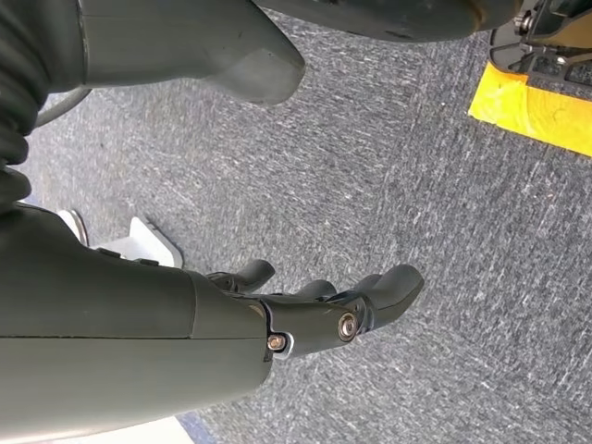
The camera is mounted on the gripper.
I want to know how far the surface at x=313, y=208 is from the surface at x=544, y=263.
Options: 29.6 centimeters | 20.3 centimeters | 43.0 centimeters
43.0 centimeters
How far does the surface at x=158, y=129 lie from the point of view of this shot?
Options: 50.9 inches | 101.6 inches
50.9 inches
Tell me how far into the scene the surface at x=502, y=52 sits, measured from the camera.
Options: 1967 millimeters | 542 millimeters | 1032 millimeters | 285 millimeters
542 millimeters
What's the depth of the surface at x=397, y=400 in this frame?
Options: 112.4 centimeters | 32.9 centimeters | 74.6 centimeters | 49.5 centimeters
74.6 centimeters
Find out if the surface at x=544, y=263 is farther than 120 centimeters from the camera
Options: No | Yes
No
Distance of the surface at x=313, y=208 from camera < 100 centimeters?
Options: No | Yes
Yes
